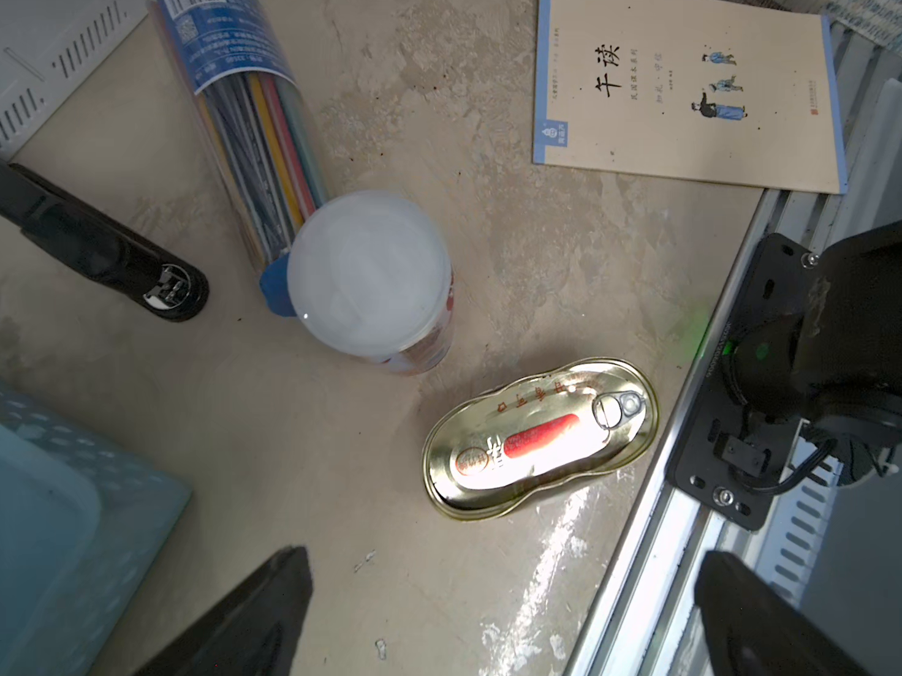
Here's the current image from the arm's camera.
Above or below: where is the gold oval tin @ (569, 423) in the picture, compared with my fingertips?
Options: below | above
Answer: above
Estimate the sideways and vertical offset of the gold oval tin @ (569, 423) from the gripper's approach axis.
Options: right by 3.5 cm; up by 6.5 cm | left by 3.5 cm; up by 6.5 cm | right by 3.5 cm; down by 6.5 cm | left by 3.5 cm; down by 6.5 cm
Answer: right by 3.5 cm; down by 6.5 cm
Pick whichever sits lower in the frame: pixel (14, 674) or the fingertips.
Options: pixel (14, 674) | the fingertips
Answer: pixel (14, 674)
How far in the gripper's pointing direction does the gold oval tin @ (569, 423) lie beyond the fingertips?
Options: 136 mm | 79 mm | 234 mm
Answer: 136 mm
